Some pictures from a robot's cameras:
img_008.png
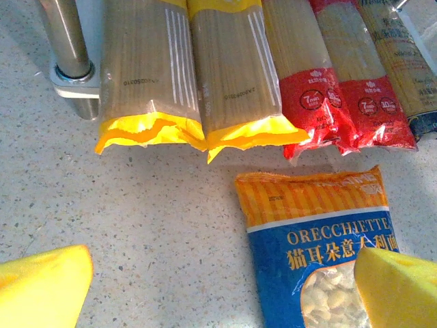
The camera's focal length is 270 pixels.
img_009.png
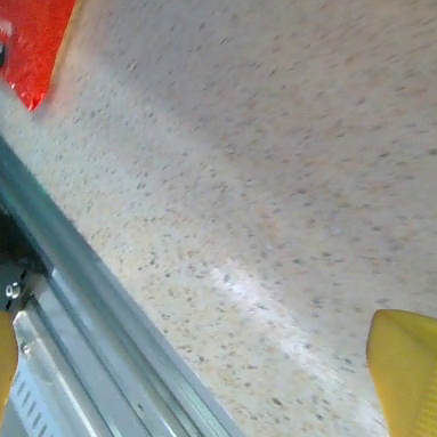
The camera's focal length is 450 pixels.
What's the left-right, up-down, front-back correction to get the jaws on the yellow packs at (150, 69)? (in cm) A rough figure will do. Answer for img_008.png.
6 centimetres to the left, 4 centimetres up and 15 centimetres forward in the gripper frame.

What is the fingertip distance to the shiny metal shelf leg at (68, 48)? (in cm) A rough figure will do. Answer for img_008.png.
The fingertips are 19 centimetres from the shiny metal shelf leg at (68, 48).

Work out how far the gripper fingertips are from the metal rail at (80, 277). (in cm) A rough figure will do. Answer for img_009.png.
It's 29 centimetres.

